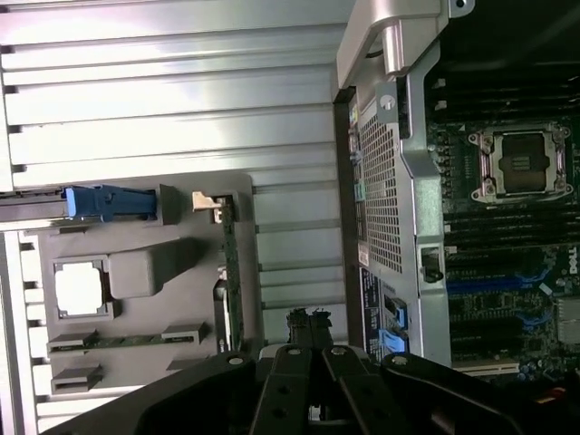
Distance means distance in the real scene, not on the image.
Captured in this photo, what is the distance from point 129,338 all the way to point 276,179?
0.217 metres

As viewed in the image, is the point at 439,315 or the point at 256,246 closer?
the point at 439,315

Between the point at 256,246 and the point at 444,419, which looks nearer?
the point at 444,419

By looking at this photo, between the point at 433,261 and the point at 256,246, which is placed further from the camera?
the point at 256,246

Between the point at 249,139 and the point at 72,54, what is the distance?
0.199 meters

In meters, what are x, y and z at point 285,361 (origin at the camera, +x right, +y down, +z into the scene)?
(-0.001, 0.040, 0.102)

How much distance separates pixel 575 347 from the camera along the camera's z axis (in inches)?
13.99

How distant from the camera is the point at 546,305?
0.354m

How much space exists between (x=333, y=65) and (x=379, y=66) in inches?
3.07

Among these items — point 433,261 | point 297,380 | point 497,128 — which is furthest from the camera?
point 497,128

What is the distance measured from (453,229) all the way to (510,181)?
7.4 centimetres

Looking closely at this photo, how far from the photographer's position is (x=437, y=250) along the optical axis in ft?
0.656

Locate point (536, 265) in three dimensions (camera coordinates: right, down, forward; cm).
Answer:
(24.6, 4.4, 35.1)

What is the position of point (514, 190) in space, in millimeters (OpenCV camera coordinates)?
(221, -31, 347)

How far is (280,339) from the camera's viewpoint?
0.371 meters

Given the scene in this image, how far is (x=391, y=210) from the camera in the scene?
0.241 m

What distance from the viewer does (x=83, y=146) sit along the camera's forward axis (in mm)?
362

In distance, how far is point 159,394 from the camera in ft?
0.274

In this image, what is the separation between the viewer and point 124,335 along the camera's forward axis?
361 mm

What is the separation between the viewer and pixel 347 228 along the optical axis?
13.84 inches

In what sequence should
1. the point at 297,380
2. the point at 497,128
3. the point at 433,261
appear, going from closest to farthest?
the point at 297,380 < the point at 433,261 < the point at 497,128

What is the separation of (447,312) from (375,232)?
0.097m

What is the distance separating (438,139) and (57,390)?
0.441 metres
